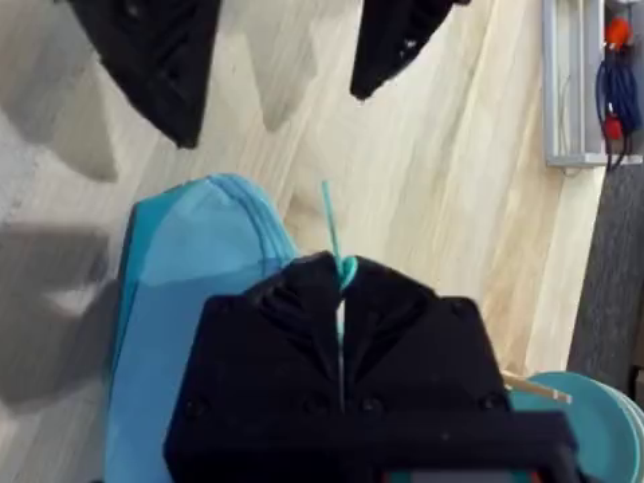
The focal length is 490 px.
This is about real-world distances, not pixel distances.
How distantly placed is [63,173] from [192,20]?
148 mm

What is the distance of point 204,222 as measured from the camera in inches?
10.41

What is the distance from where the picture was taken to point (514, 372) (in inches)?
18.96

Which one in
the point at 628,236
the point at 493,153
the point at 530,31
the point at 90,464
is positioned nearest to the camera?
the point at 90,464

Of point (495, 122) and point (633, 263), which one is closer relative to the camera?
point (495, 122)

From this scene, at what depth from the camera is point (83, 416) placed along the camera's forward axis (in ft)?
0.83

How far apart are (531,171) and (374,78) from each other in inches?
12.89

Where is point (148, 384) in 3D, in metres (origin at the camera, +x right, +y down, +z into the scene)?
(-0.091, 0.075, 0.262)

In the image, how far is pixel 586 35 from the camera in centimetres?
48.7

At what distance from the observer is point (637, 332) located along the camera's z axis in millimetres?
2726

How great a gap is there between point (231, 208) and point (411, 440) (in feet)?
0.63

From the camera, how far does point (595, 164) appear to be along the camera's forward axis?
495 millimetres

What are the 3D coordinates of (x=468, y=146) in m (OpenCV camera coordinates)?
(0.130, -0.084, 0.430)

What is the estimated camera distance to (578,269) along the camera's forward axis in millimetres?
556

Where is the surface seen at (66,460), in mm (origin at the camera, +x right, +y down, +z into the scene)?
(-127, 109, 250)

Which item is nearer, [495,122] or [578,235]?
[495,122]

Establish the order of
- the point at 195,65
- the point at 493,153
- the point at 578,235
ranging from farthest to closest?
the point at 578,235 > the point at 493,153 > the point at 195,65

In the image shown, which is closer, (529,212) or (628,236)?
(529,212)

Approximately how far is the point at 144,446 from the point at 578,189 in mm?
511

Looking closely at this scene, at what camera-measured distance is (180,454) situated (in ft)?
0.33

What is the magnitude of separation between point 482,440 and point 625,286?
2991 millimetres

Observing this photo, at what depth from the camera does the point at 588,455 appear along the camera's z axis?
0.39 m
